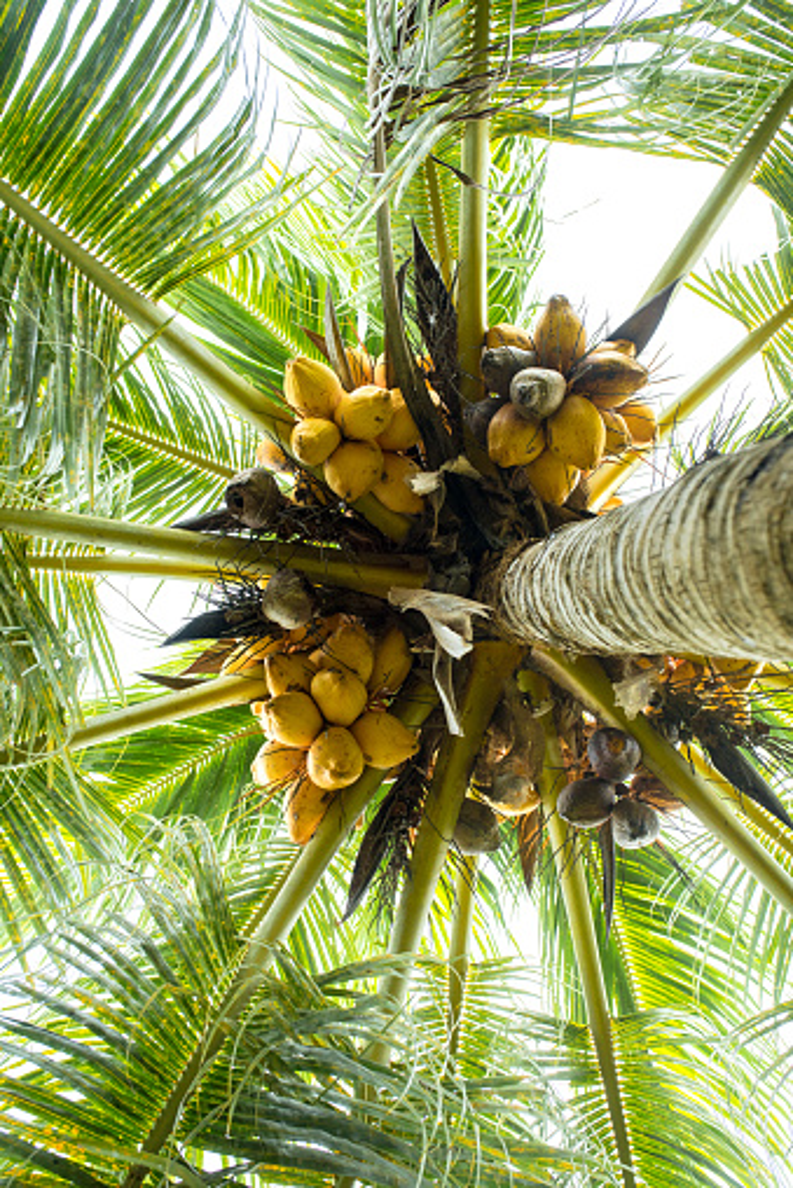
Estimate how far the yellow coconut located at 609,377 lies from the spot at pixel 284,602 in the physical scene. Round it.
~1.1 metres
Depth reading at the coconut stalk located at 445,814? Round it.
~3.3 metres
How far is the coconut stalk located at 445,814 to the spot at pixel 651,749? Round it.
~0.6 metres
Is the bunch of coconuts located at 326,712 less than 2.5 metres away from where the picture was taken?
No
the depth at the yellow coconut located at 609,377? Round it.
~3.1 metres
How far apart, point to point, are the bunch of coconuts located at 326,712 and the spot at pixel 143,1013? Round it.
~1.0 metres
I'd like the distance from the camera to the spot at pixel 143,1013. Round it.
~2.6 metres
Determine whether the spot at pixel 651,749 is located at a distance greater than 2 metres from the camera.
Yes
